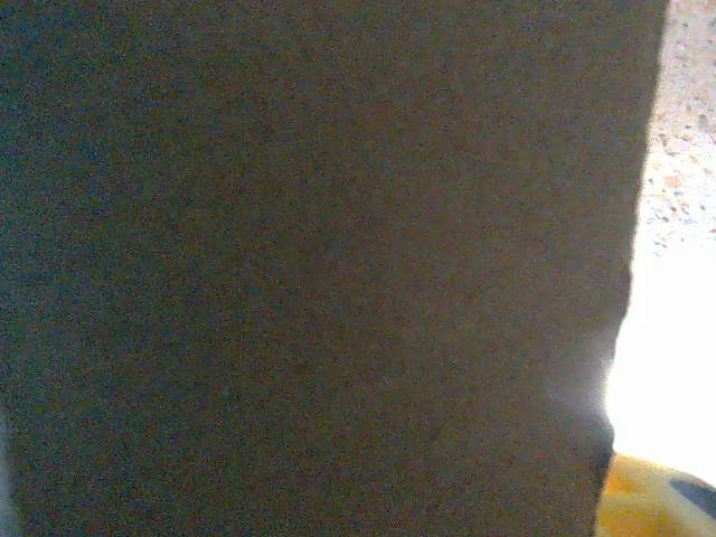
[INFO] point (670, 369) observed depth: 163 millimetres
[INFO] 3D distance between point (667, 327) and point (676, 355): 14 millimetres
[INFO] Euclidean point (691, 278)–point (670, 369): 56 millimetres
